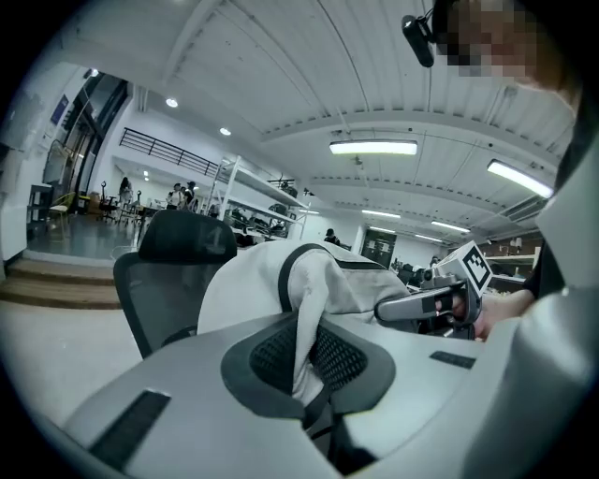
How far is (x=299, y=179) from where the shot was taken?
145.22 inches

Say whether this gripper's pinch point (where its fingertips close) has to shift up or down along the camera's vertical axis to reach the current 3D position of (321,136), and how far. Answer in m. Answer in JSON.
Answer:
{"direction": "up", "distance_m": 1.881}

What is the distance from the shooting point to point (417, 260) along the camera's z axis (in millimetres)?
4528

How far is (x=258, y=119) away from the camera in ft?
6.36

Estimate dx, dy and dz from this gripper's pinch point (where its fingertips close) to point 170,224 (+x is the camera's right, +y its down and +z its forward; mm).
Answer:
(-431, -107, 251)

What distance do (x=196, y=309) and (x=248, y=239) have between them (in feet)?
10.09

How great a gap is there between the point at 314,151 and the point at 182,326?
3200 mm

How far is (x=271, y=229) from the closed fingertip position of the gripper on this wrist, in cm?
287.8

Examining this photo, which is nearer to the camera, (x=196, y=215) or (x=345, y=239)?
(x=196, y=215)

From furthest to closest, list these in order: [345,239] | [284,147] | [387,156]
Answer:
[345,239] → [284,147] → [387,156]

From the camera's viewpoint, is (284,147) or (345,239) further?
(345,239)

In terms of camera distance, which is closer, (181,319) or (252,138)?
(181,319)

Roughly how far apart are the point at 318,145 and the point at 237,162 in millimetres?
1608

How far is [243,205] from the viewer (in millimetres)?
2092

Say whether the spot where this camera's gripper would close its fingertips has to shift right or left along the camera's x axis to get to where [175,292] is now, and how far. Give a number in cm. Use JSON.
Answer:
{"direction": "left", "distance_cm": 45.5}

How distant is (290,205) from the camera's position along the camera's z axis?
3448 millimetres

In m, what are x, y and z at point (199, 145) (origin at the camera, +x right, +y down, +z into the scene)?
(-5.075, -4.798, 5.360)

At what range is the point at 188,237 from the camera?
41.9 centimetres

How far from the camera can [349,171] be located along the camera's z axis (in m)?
3.10

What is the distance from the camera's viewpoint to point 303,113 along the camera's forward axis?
168.0cm

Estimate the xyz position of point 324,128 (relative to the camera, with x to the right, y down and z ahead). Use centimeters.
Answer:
(32.2, -161.2, 169.4)

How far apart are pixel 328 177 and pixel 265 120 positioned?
2.24 metres

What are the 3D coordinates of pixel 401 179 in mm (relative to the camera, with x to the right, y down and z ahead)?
(2195, -1380, 2611)

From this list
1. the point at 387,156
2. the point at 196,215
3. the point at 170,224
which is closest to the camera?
the point at 170,224

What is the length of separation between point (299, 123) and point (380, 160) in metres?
1.62

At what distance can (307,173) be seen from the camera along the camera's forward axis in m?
3.79

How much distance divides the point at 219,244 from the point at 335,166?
326.6cm
